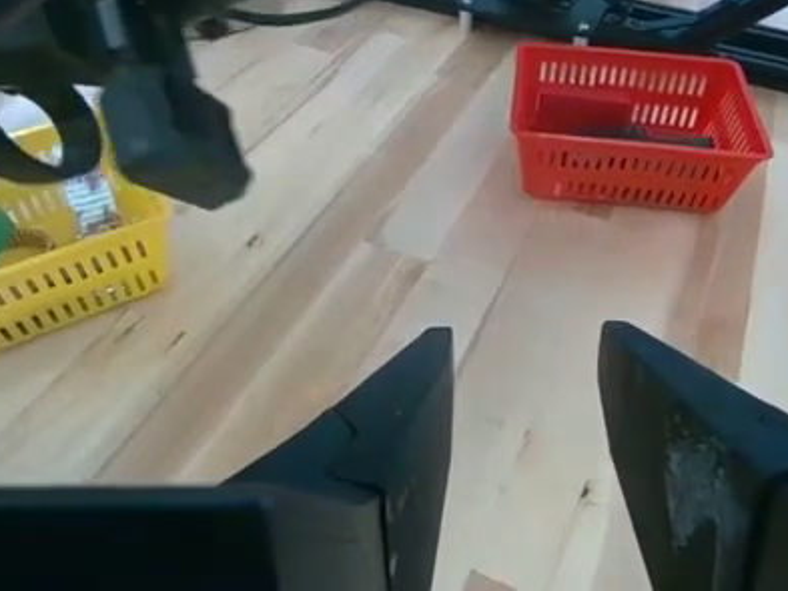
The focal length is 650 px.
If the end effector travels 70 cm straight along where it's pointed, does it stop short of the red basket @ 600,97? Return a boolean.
false

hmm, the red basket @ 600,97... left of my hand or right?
right

